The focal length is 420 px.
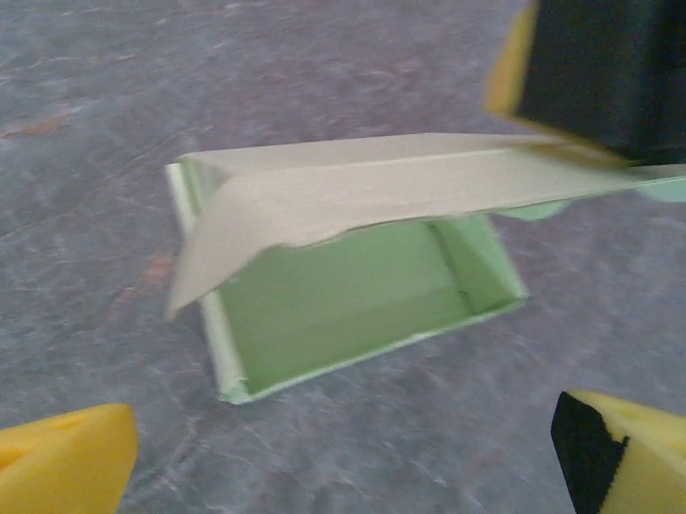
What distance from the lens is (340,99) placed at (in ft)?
0.959

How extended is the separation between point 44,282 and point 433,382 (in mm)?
191

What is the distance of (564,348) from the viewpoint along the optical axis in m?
0.257

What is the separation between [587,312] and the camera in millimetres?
276

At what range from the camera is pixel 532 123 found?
0.130 m

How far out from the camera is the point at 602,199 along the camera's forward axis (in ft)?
1.099

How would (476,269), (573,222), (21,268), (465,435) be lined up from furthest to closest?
(573,222), (476,269), (465,435), (21,268)

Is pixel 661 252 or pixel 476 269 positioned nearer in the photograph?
pixel 476 269

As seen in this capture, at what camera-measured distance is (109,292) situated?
0.626ft

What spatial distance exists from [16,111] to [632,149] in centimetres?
26.9

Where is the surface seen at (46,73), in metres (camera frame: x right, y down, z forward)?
(-0.160, -0.102, 0.230)

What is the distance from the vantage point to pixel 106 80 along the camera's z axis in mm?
240

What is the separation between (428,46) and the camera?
0.352m

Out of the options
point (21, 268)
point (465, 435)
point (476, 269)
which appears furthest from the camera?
point (476, 269)

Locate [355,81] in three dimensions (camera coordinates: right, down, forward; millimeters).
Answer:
(13, -128, 305)

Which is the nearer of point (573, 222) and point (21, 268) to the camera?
point (21, 268)

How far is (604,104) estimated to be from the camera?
0.112 m

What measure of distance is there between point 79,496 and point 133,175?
180 millimetres

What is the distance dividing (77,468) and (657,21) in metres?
0.165

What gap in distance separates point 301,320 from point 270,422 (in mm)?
50

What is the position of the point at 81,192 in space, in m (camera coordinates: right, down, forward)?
(-0.127, -0.033, 0.207)

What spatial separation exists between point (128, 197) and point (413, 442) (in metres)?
0.187

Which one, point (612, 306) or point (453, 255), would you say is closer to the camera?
point (453, 255)
